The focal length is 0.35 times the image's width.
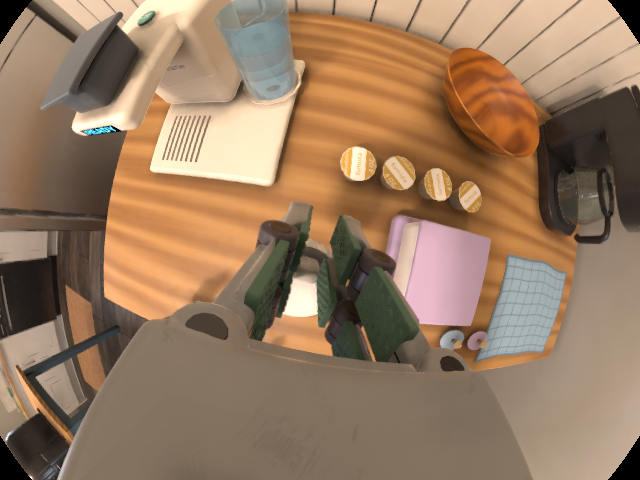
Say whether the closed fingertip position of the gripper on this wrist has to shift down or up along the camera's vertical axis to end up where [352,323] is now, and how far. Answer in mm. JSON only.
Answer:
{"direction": "down", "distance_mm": 27}

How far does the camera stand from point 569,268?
33.4cm

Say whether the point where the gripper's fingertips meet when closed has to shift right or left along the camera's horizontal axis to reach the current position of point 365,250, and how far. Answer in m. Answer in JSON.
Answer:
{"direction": "right", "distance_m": 0.023}

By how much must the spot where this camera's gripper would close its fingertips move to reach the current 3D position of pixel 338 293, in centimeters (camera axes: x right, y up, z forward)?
(1.3, -1.7, -1.3)

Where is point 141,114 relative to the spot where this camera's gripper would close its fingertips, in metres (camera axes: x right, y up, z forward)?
(-0.154, 0.121, 0.004)

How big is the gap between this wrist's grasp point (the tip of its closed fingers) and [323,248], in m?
0.04

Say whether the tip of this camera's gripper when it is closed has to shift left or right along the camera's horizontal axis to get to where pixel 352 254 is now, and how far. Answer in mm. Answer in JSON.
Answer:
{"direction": "right", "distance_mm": 17}

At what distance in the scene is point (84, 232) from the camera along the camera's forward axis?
41.27 inches

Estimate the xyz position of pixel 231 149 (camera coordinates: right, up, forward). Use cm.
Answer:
(-12.9, 13.2, 29.4)

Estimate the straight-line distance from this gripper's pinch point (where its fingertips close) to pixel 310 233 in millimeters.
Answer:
192

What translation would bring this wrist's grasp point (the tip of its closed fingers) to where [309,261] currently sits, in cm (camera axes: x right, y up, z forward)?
(-0.4, -0.4, 2.8)

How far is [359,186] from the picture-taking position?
319 mm

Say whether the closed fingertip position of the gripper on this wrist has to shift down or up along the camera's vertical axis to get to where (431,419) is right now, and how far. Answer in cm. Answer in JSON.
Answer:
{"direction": "down", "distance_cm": 2.1}

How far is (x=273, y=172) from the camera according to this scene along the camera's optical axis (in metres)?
0.30

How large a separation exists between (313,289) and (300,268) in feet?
0.12

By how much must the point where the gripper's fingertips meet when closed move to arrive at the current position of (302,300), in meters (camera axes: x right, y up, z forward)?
(-0.011, -0.039, 0.051)

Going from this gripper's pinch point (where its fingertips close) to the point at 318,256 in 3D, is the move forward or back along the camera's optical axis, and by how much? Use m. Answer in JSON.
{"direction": "forward", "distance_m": 0.035}

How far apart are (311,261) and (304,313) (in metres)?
0.06

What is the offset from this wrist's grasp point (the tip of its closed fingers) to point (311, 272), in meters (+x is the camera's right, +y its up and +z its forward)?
(-0.002, -0.010, 0.017)
